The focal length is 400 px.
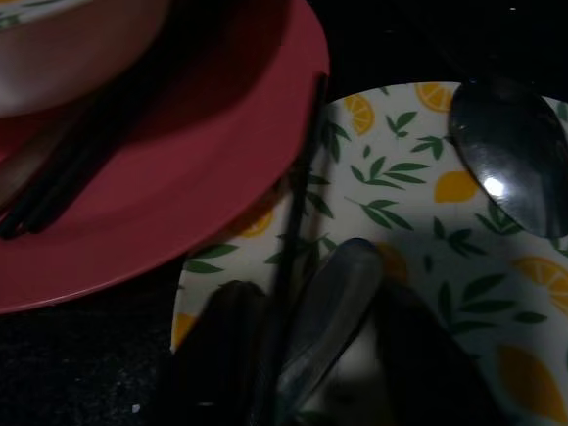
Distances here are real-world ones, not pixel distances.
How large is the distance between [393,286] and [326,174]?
53 mm

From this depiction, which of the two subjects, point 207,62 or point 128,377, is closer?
point 128,377

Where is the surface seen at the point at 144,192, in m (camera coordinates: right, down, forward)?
(-0.049, -0.007, 0.138)

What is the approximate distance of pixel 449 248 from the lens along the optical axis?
128mm

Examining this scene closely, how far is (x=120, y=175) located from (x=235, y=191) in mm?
47

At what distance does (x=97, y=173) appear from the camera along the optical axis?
5.65 inches

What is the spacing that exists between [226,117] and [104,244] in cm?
6.7

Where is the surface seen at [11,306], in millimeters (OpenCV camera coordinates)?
(-71, 24, 102)

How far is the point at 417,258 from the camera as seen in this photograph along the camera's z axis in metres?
0.127

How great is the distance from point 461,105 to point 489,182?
0.111ft

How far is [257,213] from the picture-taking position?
13.2 centimetres

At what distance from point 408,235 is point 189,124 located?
3.60 inches

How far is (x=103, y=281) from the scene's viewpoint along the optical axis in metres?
0.106

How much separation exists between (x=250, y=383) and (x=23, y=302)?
2.57 inches

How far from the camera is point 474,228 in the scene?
132 millimetres

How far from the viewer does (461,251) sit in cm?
12.7

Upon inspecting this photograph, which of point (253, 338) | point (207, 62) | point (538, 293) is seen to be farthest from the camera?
point (207, 62)

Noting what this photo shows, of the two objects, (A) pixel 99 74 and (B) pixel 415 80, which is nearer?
(A) pixel 99 74

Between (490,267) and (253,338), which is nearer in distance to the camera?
(253,338)

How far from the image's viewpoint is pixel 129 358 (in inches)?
4.57

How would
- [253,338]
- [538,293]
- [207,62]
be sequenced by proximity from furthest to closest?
[207,62]
[538,293]
[253,338]

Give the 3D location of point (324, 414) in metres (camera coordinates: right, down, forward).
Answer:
(0.010, 0.048, 0.093)

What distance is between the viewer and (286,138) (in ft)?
0.453
